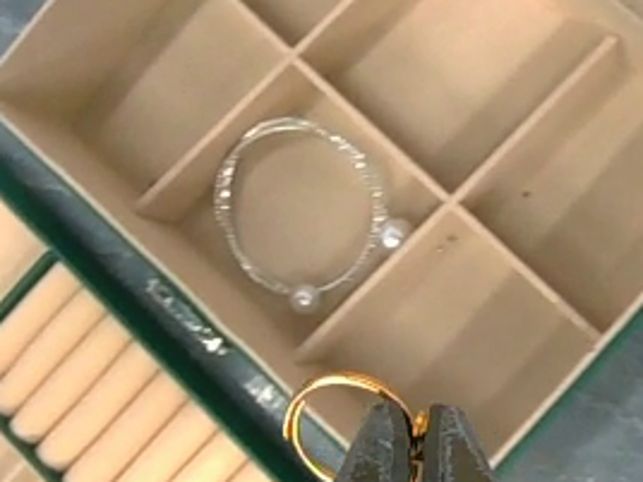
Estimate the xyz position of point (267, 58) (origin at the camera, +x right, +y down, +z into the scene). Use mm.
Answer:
(-21, -72, 383)

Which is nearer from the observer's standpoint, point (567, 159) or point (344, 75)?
point (567, 159)

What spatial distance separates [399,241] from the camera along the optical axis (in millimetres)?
350

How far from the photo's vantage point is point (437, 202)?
0.35 meters

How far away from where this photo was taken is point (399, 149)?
1.092ft

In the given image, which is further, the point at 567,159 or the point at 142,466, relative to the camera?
the point at 142,466

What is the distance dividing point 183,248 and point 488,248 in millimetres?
115

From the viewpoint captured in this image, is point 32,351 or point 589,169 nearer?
point 589,169

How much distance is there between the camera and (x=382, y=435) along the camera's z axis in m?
0.12

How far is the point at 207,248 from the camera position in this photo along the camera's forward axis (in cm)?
38.1

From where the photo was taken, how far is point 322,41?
1.154 ft

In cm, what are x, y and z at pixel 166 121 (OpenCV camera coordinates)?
(-6.2, -4.8, 39.3)

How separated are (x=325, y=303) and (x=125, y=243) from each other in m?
0.09

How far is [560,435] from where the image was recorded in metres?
0.34

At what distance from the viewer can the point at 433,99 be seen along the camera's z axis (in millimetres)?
362

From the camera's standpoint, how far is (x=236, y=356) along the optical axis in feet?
1.25

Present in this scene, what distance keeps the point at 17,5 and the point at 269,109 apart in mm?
136

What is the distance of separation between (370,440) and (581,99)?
23.8cm

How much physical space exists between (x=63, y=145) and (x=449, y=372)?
0.17 metres

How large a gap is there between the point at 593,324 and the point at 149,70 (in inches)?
8.09

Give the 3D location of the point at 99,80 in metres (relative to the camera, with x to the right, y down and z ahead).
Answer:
(-0.089, -0.065, 0.399)
